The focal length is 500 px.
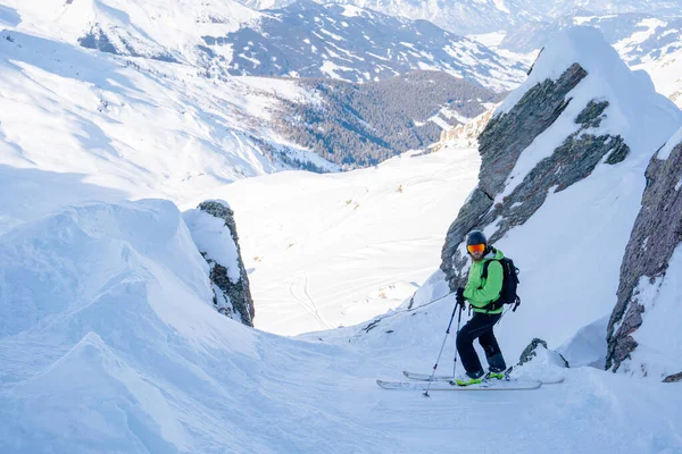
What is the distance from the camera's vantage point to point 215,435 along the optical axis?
16.4ft

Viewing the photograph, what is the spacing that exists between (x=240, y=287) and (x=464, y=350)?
482 inches

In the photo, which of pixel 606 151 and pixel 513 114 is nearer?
pixel 606 151

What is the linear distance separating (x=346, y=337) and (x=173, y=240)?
8.38m

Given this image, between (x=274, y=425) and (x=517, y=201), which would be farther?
(x=517, y=201)

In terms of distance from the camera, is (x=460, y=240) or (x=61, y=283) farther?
(x=460, y=240)

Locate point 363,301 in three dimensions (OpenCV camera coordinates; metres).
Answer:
(1.38, 4.64, 30.92)

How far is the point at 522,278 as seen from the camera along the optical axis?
15.2 metres

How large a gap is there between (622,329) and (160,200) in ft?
42.6

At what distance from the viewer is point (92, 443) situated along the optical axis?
3674 millimetres

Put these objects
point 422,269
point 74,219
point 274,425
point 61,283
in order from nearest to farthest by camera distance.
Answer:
point 274,425, point 61,283, point 74,219, point 422,269

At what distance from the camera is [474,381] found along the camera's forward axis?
308 inches

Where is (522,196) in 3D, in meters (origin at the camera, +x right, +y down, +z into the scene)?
(6.66, -1.11, 18.23)

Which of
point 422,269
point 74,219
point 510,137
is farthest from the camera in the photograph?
point 422,269

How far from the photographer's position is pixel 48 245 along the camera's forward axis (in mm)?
8992

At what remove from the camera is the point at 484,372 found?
8.13 m

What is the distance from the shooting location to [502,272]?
7.52m

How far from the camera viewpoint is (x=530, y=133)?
62.7 ft

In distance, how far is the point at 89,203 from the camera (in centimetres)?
1248

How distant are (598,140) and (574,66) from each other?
3291 mm

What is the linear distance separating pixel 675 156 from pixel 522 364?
501 centimetres

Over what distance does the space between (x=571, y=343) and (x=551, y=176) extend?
903 cm

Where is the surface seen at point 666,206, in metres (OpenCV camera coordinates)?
(5.93, -0.38, 9.03)
